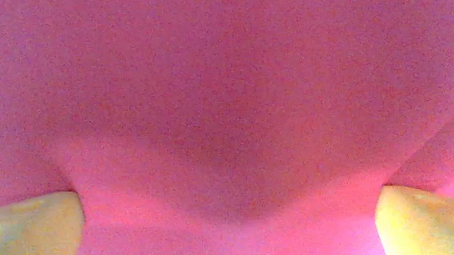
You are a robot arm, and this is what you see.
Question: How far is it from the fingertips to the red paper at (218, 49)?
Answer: 1.9 inches

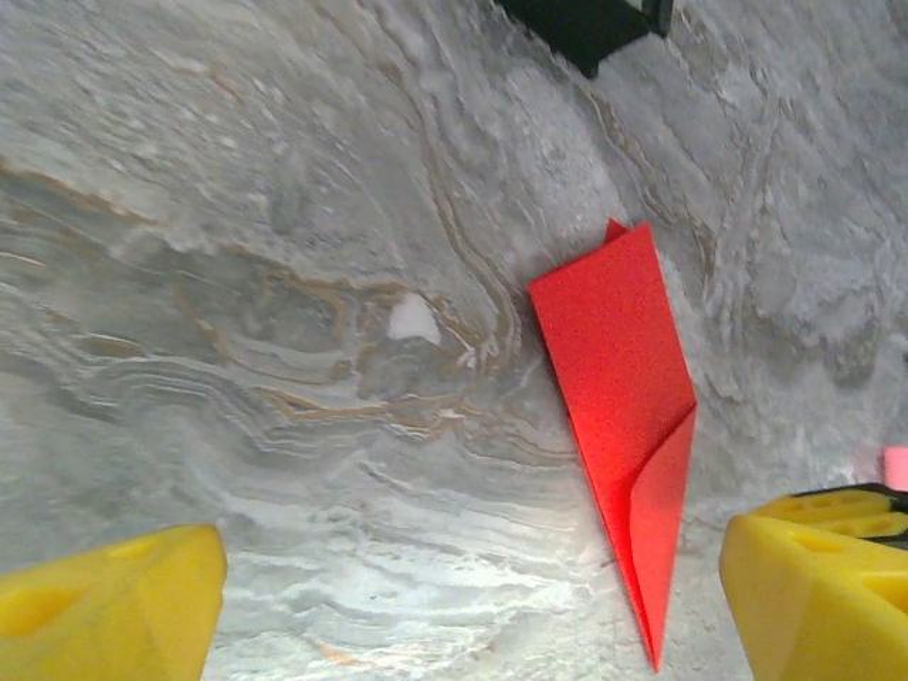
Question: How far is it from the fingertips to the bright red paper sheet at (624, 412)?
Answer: 7.4 inches

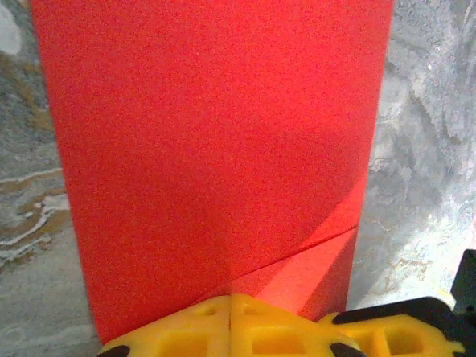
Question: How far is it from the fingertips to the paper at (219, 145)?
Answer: 2.0 inches

